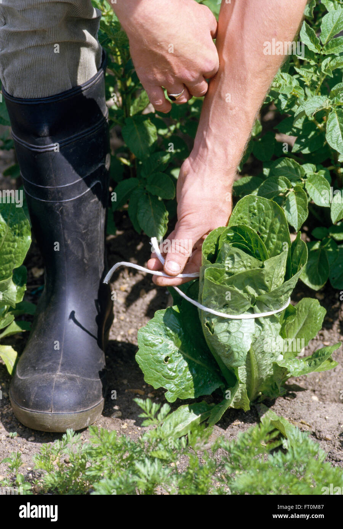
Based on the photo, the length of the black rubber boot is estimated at 433 millimeters.
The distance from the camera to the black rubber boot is 825 millimeters.
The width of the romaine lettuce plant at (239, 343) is 217 millimeters.
